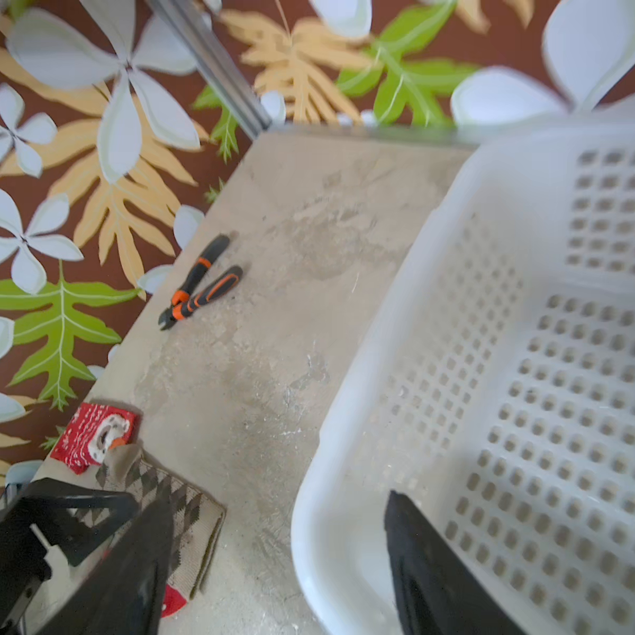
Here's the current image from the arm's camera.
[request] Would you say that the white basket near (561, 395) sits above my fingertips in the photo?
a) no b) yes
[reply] b
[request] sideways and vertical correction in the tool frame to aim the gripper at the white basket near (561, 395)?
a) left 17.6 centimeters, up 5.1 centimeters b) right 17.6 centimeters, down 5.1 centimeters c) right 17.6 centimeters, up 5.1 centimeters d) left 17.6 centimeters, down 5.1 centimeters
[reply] b
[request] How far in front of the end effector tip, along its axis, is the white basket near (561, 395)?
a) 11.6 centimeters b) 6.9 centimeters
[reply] a
